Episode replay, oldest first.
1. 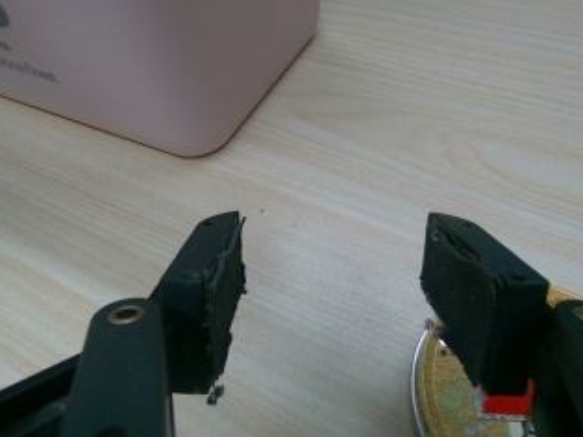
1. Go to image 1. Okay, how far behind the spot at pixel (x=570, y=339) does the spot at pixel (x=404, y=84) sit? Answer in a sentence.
Compared with the spot at pixel (x=570, y=339), the spot at pixel (x=404, y=84) is farther from the lens by 170 millimeters.
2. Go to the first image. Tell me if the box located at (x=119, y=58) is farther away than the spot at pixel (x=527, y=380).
yes
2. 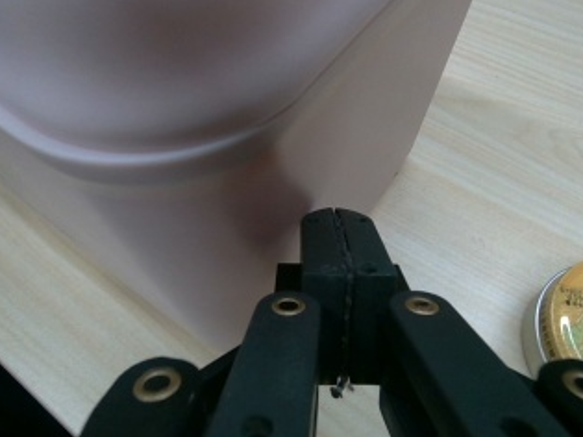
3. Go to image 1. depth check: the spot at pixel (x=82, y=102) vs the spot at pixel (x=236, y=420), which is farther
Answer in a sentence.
Ranking the spot at pixel (x=82, y=102) and the spot at pixel (x=236, y=420) by depth, the farther comes out as the spot at pixel (x=82, y=102).
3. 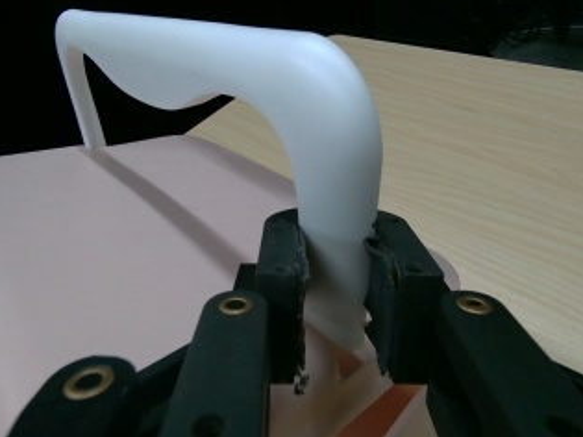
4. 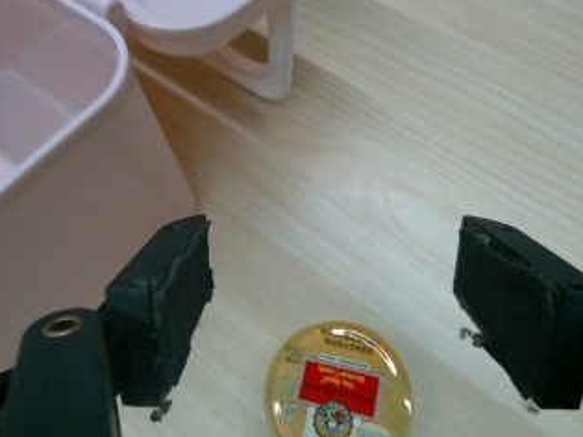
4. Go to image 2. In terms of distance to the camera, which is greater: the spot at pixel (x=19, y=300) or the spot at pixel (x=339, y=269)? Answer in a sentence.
Measured from the camera, the farther of the spot at pixel (x=19, y=300) and the spot at pixel (x=339, y=269) is the spot at pixel (x=19, y=300).
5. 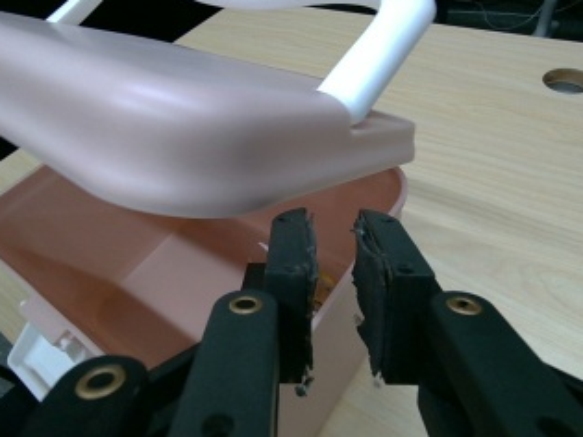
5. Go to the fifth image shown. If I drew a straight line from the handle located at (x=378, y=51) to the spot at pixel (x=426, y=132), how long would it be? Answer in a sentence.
The segment joining the handle located at (x=378, y=51) and the spot at pixel (x=426, y=132) has a length of 308 millimeters.
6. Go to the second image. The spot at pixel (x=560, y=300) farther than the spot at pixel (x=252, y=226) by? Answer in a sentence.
Taking the spot at pixel (x=252, y=226) as the reference, the spot at pixel (x=560, y=300) is farther away by 66 millimeters.
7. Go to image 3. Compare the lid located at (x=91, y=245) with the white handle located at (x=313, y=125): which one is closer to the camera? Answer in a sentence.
Between the lid located at (x=91, y=245) and the white handle located at (x=313, y=125), the lens is nearest to the white handle.
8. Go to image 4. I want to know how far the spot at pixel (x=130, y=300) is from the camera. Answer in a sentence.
Seen from the camera, the spot at pixel (x=130, y=300) lies at a depth of 68 millimeters.
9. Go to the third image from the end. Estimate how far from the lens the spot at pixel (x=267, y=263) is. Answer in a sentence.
Looking through the camera, the spot at pixel (x=267, y=263) is about 79 millimeters away.
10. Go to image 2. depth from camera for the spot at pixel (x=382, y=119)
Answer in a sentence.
The spot at pixel (x=382, y=119) is at a depth of 125 millimeters.
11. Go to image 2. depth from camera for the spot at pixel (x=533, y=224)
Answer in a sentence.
The distance between the camera and the spot at pixel (x=533, y=224) comes out to 195 millimeters.
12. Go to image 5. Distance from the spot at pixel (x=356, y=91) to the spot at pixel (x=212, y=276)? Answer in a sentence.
The 3D distance between the spot at pixel (x=212, y=276) and the spot at pixel (x=356, y=91) comes to 250 millimeters.
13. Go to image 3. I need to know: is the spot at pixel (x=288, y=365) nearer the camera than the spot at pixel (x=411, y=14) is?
yes
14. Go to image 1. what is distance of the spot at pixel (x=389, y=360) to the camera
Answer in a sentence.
The distance between the camera and the spot at pixel (x=389, y=360) comes out to 140 millimeters.
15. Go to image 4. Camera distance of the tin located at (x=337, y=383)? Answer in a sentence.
The estimated depth of the tin located at (x=337, y=383) from the camera is 189 millimeters.
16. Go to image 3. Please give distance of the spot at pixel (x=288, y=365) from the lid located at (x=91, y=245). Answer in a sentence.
The actual distance between the spot at pixel (x=288, y=365) and the lid located at (x=91, y=245) is close to 127 millimeters.
